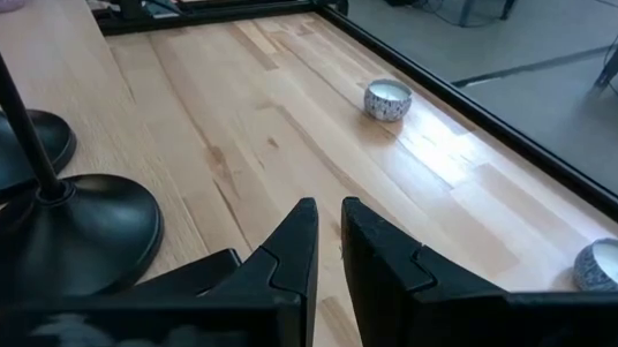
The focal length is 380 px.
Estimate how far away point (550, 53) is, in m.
2.892
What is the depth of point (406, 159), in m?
0.446
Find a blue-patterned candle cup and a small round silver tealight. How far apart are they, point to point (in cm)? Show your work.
Blue-patterned candle cup: pixel (389, 93), depth ≈ 49.5 cm
Small round silver tealight: pixel (615, 266), depth ≈ 30.9 cm
Gap in the image plane ≈ 22.7 cm
Depth gap = 49.5 - 30.9 = 18.6 cm
Distance = √(gap in the image plane² + depth gap²) = √(22.7² + 18.6²) = 29.3 cm
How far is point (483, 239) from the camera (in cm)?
36.5
